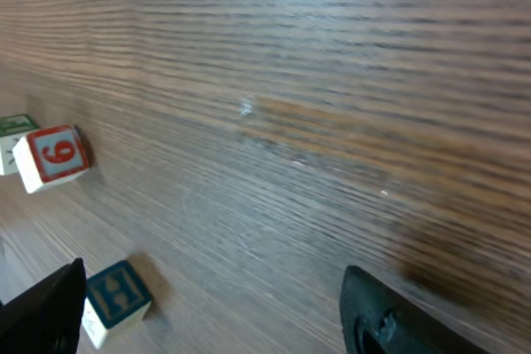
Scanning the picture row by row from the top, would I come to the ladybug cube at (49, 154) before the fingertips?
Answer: Yes.
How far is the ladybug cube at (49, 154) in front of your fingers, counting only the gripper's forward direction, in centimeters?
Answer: It's 11.3 centimeters.
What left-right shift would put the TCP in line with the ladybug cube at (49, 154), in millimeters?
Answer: Looks like 91 millimeters left.
